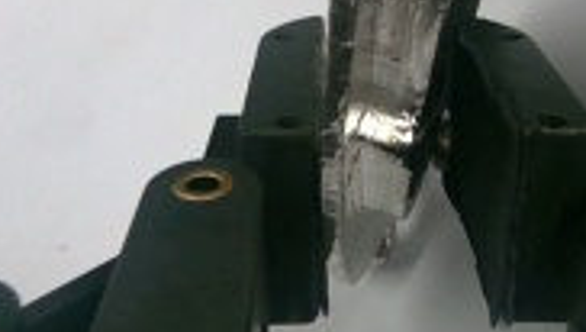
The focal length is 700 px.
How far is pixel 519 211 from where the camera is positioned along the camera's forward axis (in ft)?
0.269

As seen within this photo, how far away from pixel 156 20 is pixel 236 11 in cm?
2.9

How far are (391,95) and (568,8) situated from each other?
128 millimetres

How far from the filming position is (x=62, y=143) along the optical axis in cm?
21.8

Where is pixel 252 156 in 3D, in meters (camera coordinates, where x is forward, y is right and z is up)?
(0.083, -0.005, 0.001)

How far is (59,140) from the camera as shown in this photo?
0.718 ft

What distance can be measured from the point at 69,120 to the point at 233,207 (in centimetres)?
16.2

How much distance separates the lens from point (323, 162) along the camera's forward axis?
0.285 ft

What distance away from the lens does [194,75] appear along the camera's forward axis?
21.8 cm

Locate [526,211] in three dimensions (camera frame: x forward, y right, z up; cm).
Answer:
(8.2, 2.8, -0.5)

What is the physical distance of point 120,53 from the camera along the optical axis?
0.234 meters

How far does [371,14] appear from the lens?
7.9cm

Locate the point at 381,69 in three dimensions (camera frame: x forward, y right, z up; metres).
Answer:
(0.084, 0.011, 0.012)

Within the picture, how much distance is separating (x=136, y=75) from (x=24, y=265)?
0.221 feet

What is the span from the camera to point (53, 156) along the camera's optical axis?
0.216 m

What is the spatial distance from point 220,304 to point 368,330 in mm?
100

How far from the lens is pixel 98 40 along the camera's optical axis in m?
0.242

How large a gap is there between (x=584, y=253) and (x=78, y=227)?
148 mm
